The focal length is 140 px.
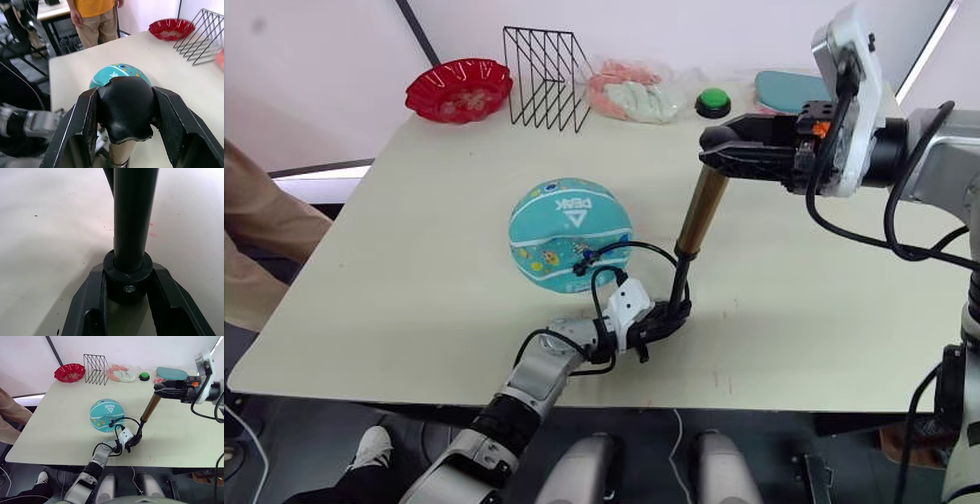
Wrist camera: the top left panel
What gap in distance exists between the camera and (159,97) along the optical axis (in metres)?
0.083

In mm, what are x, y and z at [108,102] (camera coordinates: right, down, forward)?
(-2, 12, 82)

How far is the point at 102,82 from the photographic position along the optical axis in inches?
12.97

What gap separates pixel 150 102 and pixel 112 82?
0.092 feet

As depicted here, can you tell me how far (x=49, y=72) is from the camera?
67.0 cm

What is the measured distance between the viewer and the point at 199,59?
1.816 feet

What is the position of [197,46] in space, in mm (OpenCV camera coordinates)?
(393, -167, 616)

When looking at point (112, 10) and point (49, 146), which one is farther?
point (112, 10)

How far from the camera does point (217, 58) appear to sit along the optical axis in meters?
0.500

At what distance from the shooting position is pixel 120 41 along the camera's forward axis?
783mm

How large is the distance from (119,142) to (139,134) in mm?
12

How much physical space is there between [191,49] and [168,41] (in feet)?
0.410

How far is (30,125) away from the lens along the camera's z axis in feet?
1.082

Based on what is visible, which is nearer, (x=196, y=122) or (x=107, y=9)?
(x=196, y=122)

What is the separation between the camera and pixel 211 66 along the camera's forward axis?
0.519 m

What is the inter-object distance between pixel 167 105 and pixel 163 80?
46.5 cm

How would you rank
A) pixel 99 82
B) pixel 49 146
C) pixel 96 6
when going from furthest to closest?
pixel 96 6, pixel 99 82, pixel 49 146

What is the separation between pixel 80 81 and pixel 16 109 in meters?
0.270

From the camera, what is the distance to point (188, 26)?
2.230 ft

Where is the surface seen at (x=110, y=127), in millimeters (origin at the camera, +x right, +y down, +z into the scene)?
(-1, 26, 77)

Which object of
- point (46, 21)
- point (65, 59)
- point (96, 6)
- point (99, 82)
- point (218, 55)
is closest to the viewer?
point (99, 82)

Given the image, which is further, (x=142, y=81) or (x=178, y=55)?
(x=178, y=55)

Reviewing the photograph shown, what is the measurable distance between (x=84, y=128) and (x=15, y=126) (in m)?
0.357
